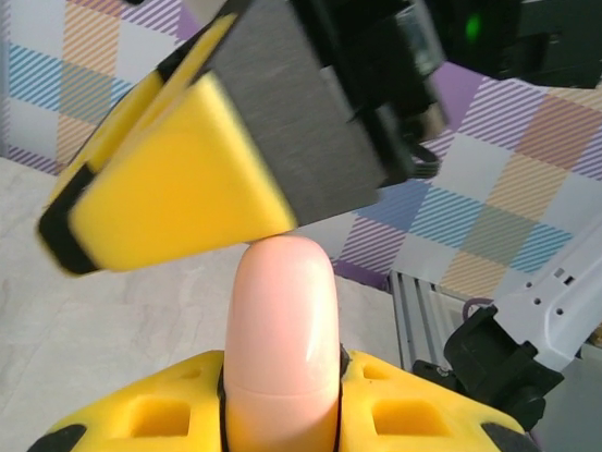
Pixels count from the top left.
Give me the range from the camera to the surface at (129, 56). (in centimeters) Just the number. 64.2
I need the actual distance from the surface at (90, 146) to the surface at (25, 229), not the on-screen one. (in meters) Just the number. 0.507
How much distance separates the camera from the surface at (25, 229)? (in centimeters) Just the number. 52.7
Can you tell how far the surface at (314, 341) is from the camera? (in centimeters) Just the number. 7.0
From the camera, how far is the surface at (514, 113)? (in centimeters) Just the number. 61.5
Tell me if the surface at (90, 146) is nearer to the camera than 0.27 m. yes
